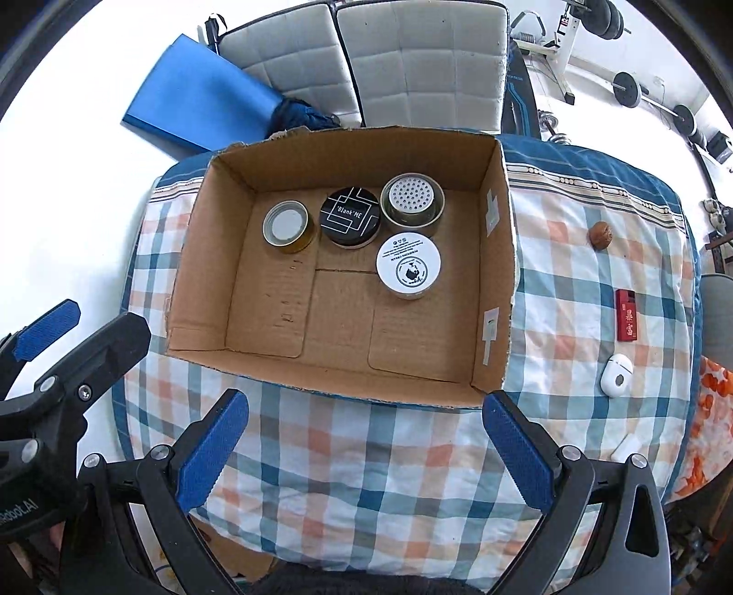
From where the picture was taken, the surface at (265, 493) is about 31.2cm away.
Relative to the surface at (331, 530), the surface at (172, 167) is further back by 15.8cm.
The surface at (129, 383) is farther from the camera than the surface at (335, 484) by 9.2cm.
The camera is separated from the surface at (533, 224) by 28.9cm.
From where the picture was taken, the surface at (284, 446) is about 31.5cm away.
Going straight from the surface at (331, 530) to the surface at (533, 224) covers 47.0cm.
